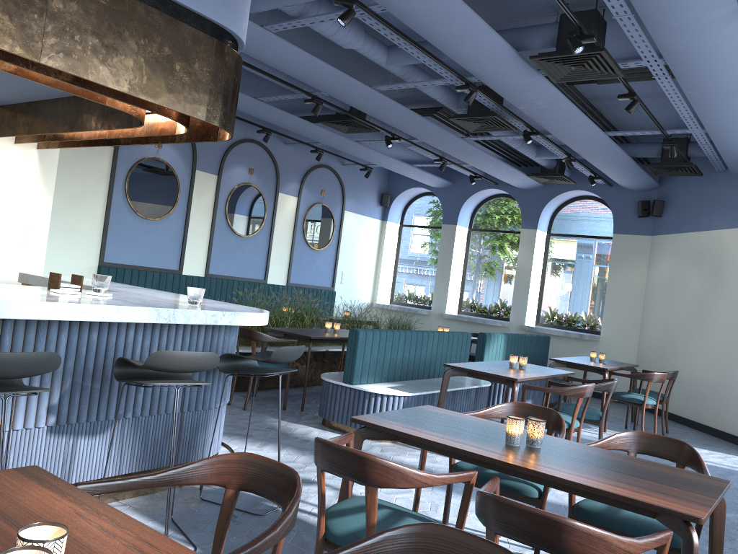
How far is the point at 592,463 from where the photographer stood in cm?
260

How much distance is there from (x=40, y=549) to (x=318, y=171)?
34.9 feet

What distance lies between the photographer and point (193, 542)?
3.13 metres

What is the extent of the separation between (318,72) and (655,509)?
535 centimetres

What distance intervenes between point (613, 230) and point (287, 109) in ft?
18.4

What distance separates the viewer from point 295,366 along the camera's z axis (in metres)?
7.69

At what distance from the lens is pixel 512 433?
2.73 meters

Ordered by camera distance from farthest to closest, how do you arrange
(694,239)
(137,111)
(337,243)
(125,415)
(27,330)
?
(337,243)
(694,239)
(137,111)
(125,415)
(27,330)

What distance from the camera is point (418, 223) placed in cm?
1321

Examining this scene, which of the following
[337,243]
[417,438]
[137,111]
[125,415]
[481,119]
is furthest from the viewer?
[337,243]

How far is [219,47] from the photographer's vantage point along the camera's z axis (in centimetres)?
386

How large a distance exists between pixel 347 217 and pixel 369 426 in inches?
375

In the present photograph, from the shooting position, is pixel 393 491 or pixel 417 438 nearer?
pixel 417 438

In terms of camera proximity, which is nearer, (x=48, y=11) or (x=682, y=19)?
(x=48, y=11)

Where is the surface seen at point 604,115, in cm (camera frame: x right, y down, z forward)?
(304, -208, 825)

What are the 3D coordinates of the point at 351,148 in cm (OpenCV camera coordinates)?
(-27, -198, 988)

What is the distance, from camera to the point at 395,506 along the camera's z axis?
102 inches

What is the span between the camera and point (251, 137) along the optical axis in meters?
10.1

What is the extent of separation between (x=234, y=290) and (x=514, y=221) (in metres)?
5.37

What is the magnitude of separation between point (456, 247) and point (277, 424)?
282 inches

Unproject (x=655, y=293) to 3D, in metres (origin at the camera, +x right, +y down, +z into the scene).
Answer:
(4.38, 0.26, 9.77)

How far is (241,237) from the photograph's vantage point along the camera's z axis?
10095 mm
